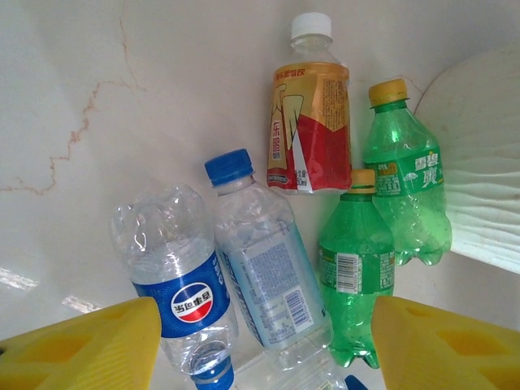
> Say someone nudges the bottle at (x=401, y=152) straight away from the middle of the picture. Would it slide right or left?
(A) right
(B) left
A
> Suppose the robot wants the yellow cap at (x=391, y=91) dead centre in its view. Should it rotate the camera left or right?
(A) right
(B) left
A
